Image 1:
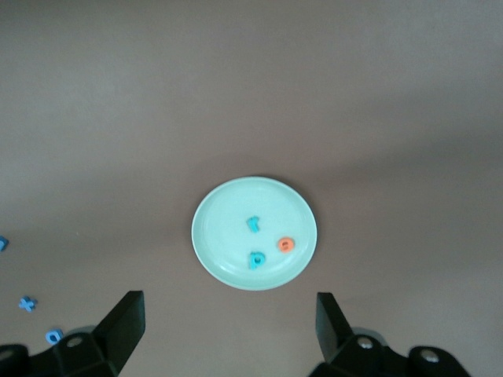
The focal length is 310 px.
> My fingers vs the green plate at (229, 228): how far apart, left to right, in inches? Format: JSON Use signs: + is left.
{"left_in": 1.0}
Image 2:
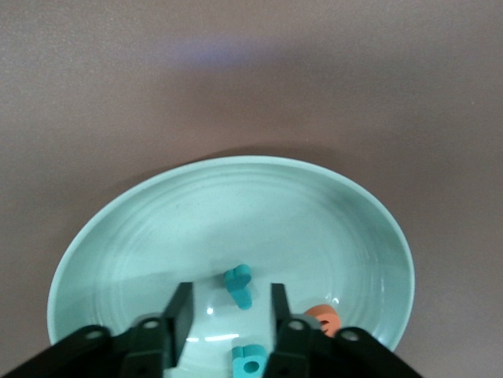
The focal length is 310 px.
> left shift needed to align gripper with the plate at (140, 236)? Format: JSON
{"value": true}
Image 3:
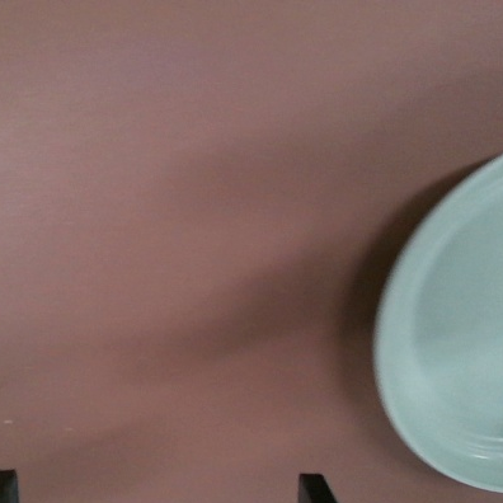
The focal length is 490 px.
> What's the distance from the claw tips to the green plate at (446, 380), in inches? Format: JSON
{"value_in": 7.5}
